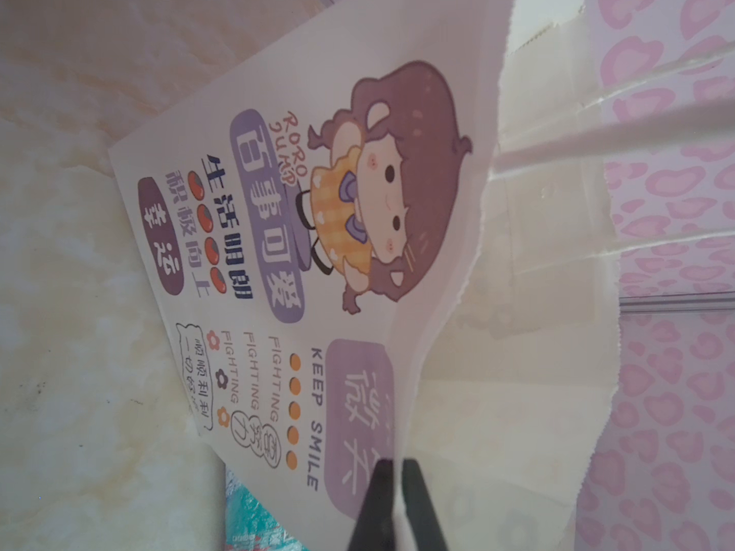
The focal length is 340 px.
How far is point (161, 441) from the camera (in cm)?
25.5
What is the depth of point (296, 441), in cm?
16.3
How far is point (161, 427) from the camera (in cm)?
25.5
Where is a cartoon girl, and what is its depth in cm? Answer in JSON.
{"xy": [377, 203], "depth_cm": 10.6}
